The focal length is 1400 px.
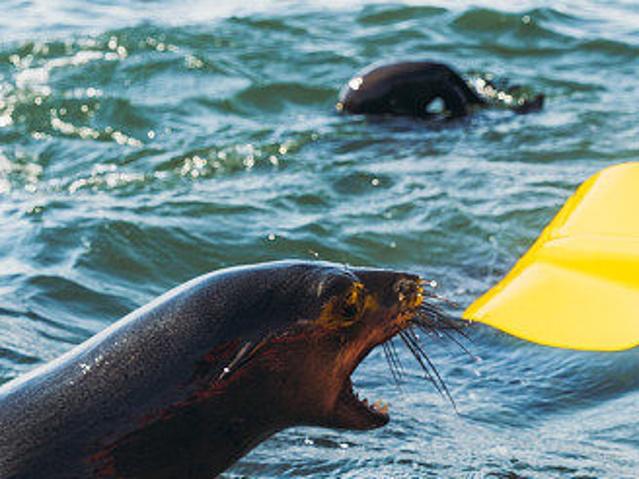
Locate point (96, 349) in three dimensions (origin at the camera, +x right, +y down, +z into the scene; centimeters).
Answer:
(-58, 29, 366)

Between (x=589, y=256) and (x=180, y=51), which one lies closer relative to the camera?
(x=589, y=256)

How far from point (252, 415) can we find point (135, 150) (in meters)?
5.02

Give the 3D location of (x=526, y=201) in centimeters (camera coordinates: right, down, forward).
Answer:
(107, -20, 714)

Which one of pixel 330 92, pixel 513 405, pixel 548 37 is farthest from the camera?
pixel 548 37

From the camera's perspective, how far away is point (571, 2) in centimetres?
1435

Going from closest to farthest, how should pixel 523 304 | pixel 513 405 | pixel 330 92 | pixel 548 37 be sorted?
pixel 523 304 < pixel 513 405 < pixel 330 92 < pixel 548 37

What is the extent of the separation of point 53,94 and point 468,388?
549 centimetres

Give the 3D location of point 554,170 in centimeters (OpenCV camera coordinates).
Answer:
(131, -39, 778)

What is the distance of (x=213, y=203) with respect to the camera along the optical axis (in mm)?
7279

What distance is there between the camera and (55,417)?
138 inches

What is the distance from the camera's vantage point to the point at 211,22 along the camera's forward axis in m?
12.6

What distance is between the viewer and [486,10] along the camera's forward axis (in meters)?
13.2

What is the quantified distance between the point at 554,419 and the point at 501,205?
8.12ft

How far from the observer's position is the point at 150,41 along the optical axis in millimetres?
11381

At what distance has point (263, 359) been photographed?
3.71m

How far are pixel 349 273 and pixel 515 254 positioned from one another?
263 centimetres

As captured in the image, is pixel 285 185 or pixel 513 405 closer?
pixel 513 405

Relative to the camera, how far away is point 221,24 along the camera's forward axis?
40.8 feet

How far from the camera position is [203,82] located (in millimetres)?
10347

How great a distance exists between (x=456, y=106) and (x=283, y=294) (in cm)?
545

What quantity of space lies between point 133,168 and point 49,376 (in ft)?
15.1

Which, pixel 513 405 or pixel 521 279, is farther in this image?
pixel 513 405
